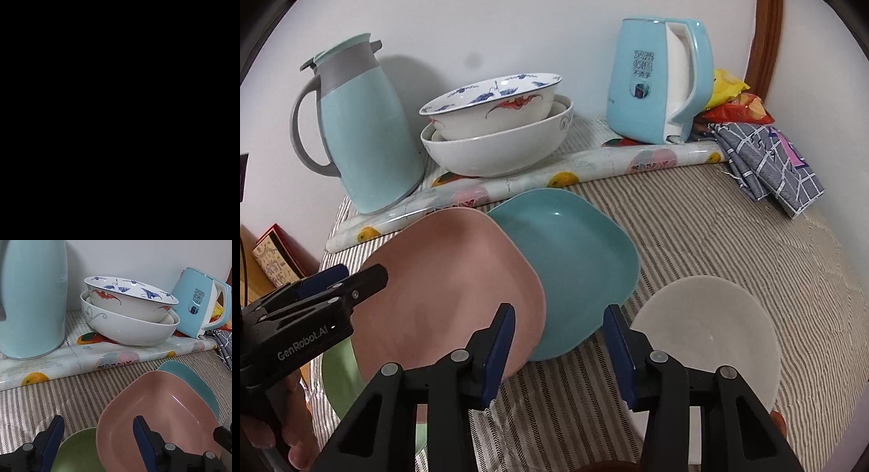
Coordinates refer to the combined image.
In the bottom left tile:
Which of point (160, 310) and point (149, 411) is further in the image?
point (160, 310)

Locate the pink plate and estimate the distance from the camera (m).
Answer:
[160, 424], 0.148 m

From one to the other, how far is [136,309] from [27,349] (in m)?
0.168

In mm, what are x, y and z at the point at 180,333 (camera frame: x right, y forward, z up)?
(191, 404, 72)

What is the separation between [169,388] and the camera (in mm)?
169

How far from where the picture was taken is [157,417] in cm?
15.2

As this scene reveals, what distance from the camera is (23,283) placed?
5.03 inches

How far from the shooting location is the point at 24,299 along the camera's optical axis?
5.56 inches

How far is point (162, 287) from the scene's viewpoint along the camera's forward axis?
404 millimetres

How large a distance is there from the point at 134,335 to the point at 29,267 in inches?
6.81

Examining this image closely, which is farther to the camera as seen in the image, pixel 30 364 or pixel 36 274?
pixel 30 364

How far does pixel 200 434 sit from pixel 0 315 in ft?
0.949

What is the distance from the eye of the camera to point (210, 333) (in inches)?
16.90

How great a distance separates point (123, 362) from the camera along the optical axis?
0.228 metres

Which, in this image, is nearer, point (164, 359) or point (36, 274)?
point (36, 274)

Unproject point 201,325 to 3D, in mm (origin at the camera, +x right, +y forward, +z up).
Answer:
(247, 363, 96)

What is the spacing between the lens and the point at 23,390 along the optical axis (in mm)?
163

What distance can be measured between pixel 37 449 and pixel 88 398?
12.4 cm
